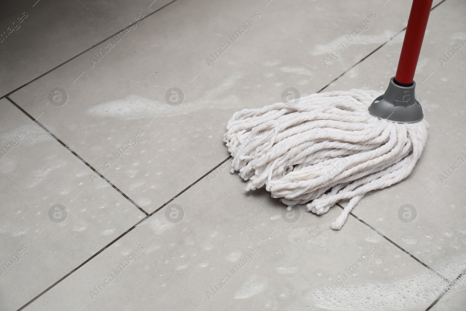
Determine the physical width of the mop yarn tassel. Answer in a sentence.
That'd be about 18 cm.
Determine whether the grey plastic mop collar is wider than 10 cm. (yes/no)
no
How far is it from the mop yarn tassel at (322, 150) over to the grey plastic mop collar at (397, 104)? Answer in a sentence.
I'd say 13 cm.
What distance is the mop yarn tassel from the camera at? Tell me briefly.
Approximately 89 cm.
